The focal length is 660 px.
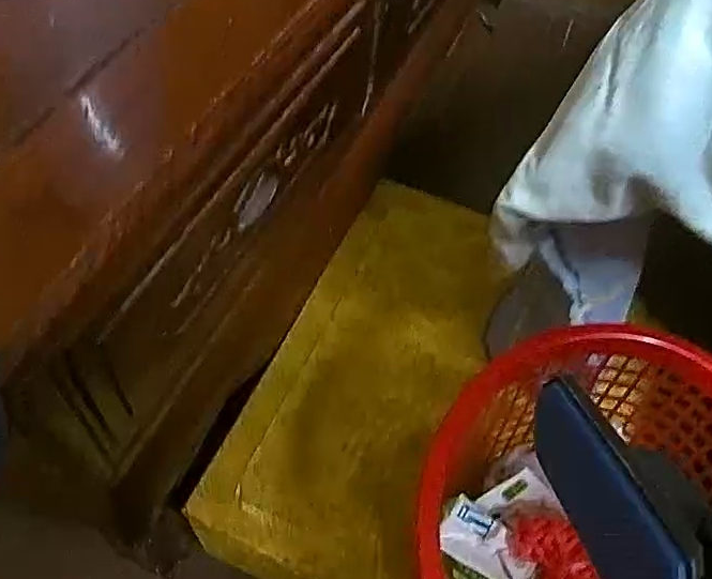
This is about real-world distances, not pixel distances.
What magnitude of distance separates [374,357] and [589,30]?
0.851m

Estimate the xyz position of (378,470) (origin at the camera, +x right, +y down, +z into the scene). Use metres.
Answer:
(0.018, 0.129, 0.461)

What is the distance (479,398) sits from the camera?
0.304 meters

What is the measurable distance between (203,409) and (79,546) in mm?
307

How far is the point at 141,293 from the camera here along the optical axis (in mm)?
297

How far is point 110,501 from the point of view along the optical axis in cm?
36.2

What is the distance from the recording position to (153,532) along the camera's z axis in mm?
451

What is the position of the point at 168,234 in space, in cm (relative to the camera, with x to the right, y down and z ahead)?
(-8.5, -2.4, 29.2)

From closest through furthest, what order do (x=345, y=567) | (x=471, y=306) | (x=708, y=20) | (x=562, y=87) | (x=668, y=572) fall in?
(x=668, y=572), (x=708, y=20), (x=345, y=567), (x=471, y=306), (x=562, y=87)

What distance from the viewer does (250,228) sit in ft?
1.308

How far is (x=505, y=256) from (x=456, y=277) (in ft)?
0.638

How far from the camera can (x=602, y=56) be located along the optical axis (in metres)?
0.294

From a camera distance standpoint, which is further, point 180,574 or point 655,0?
point 180,574

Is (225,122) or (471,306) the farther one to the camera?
(471,306)

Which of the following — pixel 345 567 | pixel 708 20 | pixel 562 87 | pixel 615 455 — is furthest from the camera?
pixel 562 87

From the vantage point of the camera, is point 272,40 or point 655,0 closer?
point 655,0

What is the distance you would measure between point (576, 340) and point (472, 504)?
0.101 metres

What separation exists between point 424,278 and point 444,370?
0.285 ft

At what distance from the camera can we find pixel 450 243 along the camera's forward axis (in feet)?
1.898

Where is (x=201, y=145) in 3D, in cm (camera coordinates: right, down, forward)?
(-6.7, -6.3, 27.8)

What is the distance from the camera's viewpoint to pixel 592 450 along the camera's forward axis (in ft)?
0.320

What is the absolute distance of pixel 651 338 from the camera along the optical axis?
0.329 m

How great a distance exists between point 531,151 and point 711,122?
0.301 feet
